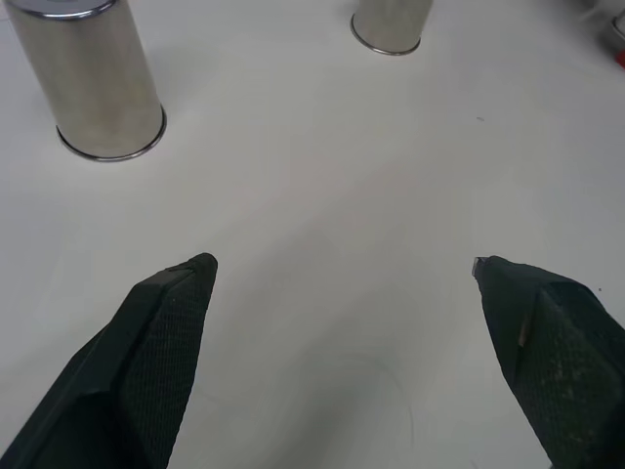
i need the depth for the point at 176,284

7.8 cm

distance camera the point at 576,370

6.3 cm

Estimate, in the real 3D scene, the distance from the point at 309,356 to the point at 546,310.

11.8 cm

What is the distance between the point at 341,43 and the point at 176,284, measured point to point?

27.2 cm

What's the depth to the point at 309,356?

17.1 cm

